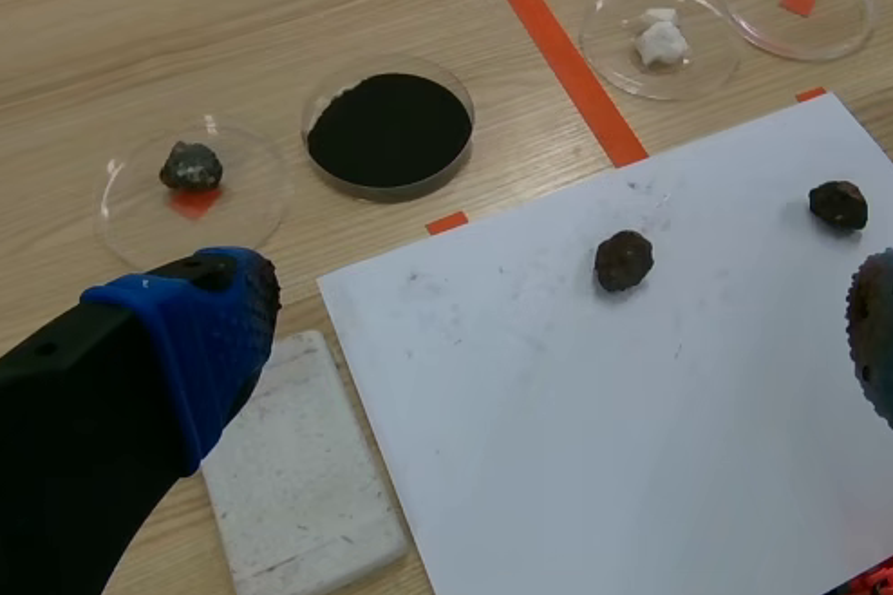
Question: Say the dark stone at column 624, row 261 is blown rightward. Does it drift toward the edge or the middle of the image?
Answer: the edge

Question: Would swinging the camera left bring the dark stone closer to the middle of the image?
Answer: no

